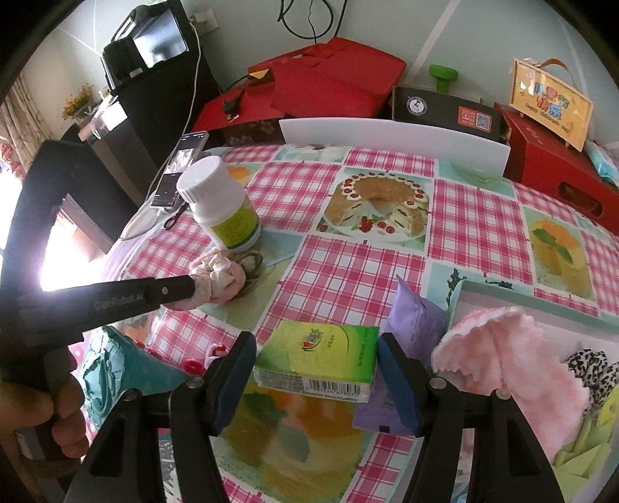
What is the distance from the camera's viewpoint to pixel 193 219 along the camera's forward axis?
31.0 centimetres

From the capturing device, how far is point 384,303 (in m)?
0.190

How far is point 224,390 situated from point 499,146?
0.422m

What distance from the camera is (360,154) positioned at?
303 mm

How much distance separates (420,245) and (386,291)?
0.060 meters

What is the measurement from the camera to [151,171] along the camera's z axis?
0.585 m

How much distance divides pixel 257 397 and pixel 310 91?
43.6 centimetres

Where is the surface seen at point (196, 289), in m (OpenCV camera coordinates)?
(-0.096, 0.014, 0.179)

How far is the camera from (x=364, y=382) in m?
0.097

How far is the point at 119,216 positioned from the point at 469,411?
79.4 cm

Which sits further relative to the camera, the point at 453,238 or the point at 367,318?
the point at 453,238

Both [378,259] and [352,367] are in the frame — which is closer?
[352,367]

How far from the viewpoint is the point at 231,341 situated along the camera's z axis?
0.653 feet

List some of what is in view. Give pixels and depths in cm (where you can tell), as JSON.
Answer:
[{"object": "scrunchie", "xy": [220, 276], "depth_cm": 20.0}, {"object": "pink fluffy cloth", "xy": [514, 359]}]

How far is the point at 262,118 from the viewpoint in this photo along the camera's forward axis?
406 millimetres

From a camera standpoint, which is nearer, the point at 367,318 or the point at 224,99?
the point at 367,318

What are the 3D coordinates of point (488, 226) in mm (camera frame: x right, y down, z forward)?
(192, -51, 206)

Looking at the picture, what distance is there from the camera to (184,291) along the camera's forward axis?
0.537ft
